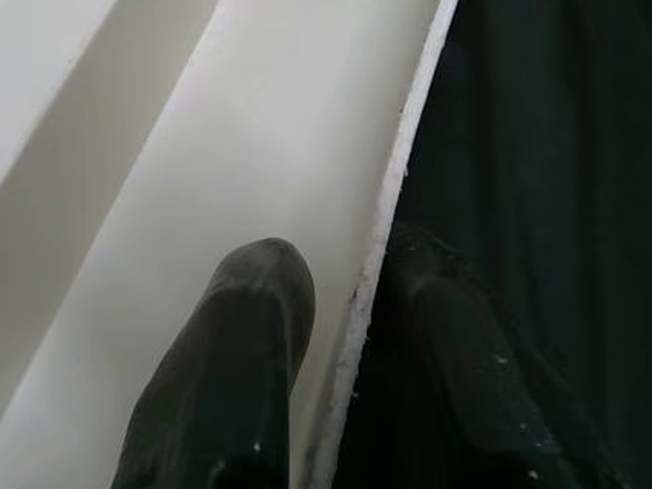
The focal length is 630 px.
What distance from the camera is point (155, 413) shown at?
64 millimetres

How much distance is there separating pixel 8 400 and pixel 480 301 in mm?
106

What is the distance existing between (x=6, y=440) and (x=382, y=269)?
9.2 cm

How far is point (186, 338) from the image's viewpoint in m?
0.07

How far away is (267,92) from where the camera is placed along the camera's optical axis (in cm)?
17.6

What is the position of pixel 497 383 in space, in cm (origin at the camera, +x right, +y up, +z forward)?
(1.7, -1.4, 6.4)

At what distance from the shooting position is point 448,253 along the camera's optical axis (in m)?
0.10

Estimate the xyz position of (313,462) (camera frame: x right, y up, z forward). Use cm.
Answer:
(-0.1, -2.5, 7.2)

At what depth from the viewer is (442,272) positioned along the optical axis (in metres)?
0.08

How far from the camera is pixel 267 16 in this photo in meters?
0.19

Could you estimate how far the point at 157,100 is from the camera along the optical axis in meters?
0.17

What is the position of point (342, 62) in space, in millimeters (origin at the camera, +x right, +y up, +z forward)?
(5, 53, 179)

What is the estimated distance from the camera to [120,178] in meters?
0.16

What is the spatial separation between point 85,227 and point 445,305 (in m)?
0.10

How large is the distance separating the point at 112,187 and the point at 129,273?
0.082ft

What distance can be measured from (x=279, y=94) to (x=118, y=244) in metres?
0.06

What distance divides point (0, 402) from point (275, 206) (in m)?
0.07

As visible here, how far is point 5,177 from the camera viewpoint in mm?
111
